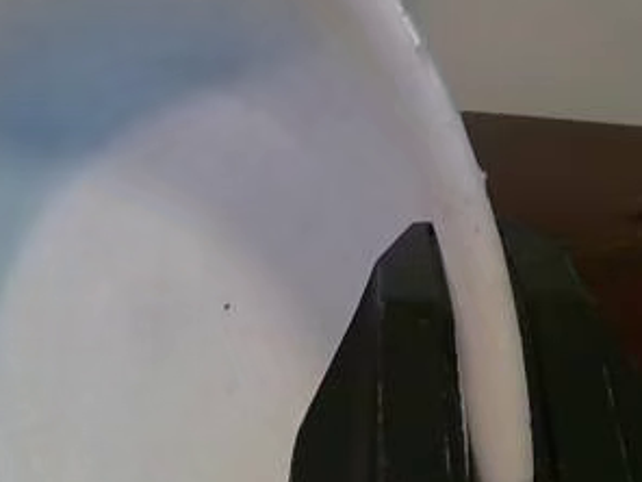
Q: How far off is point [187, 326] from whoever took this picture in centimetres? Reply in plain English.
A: It's 13.4 centimetres away.
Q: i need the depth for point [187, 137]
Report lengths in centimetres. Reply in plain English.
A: Its depth is about 13.2 centimetres.
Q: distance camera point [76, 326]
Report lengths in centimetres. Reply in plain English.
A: It's 14.4 centimetres away.
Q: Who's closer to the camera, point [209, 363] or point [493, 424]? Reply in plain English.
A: Point [493, 424].
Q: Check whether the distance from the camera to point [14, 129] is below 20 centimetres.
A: Yep.
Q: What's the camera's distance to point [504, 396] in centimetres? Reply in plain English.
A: Looks like 7.1 centimetres.
